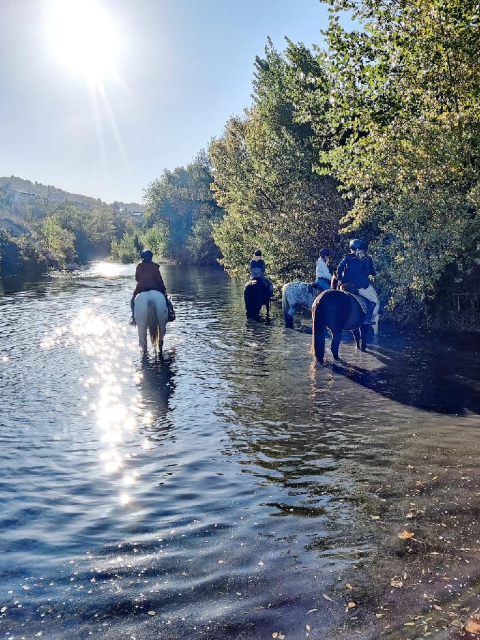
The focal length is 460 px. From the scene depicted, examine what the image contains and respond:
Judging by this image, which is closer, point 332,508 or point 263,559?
point 263,559

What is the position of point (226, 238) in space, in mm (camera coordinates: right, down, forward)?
(-889, -5330, 30373)

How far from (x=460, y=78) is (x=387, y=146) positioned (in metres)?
2.39

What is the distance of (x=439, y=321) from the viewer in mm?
16086

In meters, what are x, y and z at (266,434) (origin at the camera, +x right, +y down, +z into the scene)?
(0.44, 1.92, 7.60)

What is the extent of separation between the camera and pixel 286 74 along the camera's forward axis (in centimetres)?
2203

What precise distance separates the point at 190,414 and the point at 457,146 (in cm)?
981

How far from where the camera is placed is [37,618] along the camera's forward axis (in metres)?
3.69

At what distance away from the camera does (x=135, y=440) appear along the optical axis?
7.63 meters

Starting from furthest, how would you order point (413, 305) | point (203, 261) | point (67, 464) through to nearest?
point (203, 261) > point (413, 305) > point (67, 464)

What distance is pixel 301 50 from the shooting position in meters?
21.9

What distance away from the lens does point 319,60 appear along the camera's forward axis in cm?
1498

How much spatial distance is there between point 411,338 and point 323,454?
949 cm

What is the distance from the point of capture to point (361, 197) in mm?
15874

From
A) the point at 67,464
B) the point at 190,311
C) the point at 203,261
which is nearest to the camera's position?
the point at 67,464

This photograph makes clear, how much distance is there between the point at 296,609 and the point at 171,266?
71.6 metres

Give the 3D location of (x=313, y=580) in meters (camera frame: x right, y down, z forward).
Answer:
(0.65, 2.29, 3.93)

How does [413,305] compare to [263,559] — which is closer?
[263,559]

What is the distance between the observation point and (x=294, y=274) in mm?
24428

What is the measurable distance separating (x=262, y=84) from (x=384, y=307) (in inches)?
661

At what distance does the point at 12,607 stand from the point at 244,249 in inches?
1048

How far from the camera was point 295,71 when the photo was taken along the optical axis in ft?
72.4

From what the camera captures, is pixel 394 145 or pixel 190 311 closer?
pixel 394 145
